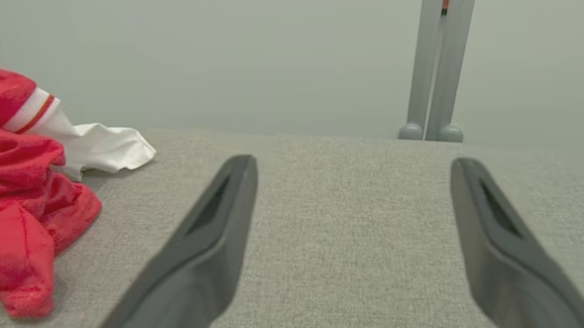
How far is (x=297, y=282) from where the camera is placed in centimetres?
28.9

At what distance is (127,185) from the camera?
1.272ft

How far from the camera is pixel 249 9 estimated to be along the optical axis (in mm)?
723

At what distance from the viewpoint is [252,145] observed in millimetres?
451

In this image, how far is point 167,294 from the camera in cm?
7.4

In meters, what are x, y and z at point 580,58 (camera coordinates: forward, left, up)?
(0.726, -0.459, 0.168)

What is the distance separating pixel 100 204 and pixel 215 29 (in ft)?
1.47

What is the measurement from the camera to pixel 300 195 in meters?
0.37

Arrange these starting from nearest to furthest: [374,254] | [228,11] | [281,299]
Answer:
[281,299] < [374,254] < [228,11]

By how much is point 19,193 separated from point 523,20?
2.274 ft

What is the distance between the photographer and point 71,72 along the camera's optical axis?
30.92 inches

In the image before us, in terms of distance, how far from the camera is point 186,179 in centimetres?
39.3

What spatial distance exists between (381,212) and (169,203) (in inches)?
6.07

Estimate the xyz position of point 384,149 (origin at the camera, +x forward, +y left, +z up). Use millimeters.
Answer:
(451, -87, 14)

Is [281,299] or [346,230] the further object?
[346,230]

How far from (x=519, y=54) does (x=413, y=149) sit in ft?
1.31

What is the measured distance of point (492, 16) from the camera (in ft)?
2.31

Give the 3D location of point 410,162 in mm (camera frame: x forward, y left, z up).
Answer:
(426, -106, 2)

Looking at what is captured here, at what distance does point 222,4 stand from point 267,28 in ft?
0.24

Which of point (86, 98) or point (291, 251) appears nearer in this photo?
point (291, 251)

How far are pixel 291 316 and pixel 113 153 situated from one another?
216 millimetres

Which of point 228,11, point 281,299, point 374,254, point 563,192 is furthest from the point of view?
point 228,11
